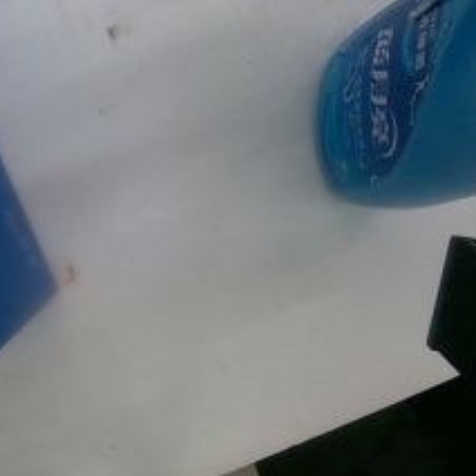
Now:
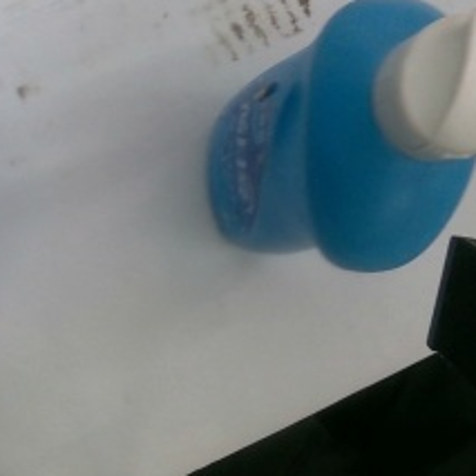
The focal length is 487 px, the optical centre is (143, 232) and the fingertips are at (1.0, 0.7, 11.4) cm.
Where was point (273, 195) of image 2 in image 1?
[436, 128]
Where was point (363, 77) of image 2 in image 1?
out of view
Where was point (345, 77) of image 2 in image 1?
out of view
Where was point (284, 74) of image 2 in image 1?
out of view
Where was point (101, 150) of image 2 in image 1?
[198, 97]
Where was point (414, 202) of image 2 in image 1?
out of view
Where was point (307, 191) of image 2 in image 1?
out of view
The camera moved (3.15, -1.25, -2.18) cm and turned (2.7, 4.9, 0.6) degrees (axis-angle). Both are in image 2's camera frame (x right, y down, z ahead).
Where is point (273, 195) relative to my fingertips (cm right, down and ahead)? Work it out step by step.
In image 1: (436, 128)
Lens distortion: small
Corrected for the turn = (436, 128) rotated by (-2.7, -4.9, -0.6) degrees = (379, 153)
Shift in x = 379 - 273 = 106 px
Pixels from centre = 379 - 143 = 236 px
Depth = (focal length · move right - pixels from centre · move ahead) / shift = (487 · 3.15 - 236 · (-2.18)) / 106 = (1534.05 - (-514.48)) / 106 = 2048.53 / 106 = 19.3 cm
Right of the camera = (x - centre x) · depth / focal length = (273 - 143) · 19.3 / 487 = 5.2 cm
Down from the camera = (y - centre y) · depth / focal length = (195 - 232) · 19.3 / 487 = -1.5 cm
Offset = (right, down, depth) - fingertips = (5.2, -1.5, 19.3) - (1.0, 0.7, 11.4) = (4.2, -2.2, 7.9) cm
Between the fingers? no
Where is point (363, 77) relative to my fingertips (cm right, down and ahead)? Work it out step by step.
In image 1: out of view, so can't triangulate
Depth by eye ≈ 12.8 cm
Right of the camera = (x - centre x) · depth / focal length = (363 - 143) · 12.8 / 487 = 5.8 cm
Down from the camera = (y - centre y) · depth / focal length = (77 - 232) · 12.8 / 487 = -4.1 cm
Offset = (right, down, depth) - fingertips = (5.8, -4.1, 12.8) - (1.0, 0.7, 11.4) = (4.8, -4.8, 1.4) cm
Between the fingers? no
